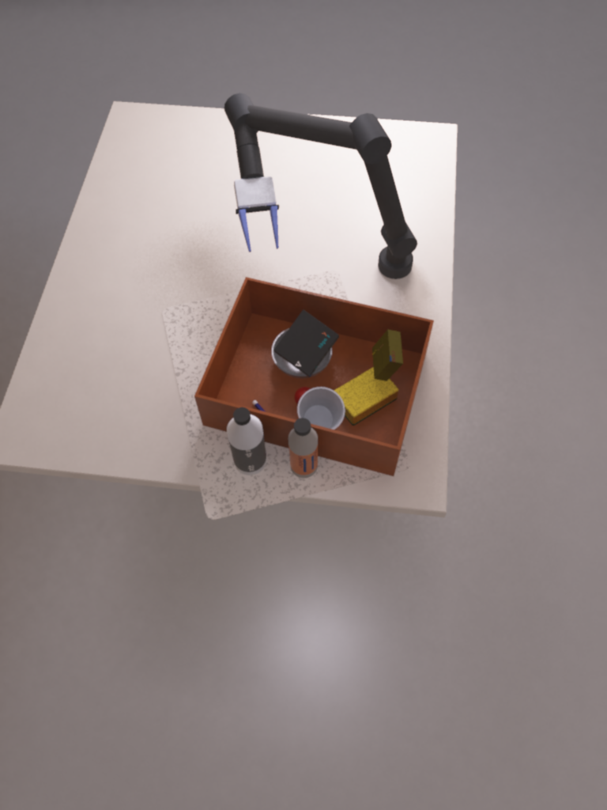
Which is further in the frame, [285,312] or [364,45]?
[364,45]

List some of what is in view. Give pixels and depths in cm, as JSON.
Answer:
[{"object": "bottle", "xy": [246, 442], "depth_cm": 132.3}, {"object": "sponge", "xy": [366, 396], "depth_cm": 147.4}]

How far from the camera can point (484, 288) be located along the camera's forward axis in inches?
104.37

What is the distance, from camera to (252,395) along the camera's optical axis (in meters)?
1.525

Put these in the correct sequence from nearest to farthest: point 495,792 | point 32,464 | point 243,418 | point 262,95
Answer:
point 243,418
point 32,464
point 495,792
point 262,95

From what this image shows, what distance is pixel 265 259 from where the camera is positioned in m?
1.710

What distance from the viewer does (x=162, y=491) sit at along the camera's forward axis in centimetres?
228.5

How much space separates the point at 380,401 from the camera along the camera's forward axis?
1.471m

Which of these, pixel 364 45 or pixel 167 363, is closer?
pixel 167 363

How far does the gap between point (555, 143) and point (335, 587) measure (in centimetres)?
205.7

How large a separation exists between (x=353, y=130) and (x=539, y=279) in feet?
5.074

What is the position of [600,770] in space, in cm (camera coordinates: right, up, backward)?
(76.4, -93.9, -188.5)

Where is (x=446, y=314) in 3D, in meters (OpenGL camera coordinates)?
(0.318, 0.201, -1.624)

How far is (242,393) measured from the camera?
1529 millimetres

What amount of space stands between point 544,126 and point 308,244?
1.834m

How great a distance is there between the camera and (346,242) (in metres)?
1.731

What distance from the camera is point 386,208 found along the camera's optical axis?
1.480 metres

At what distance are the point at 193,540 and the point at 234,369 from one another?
2.719ft
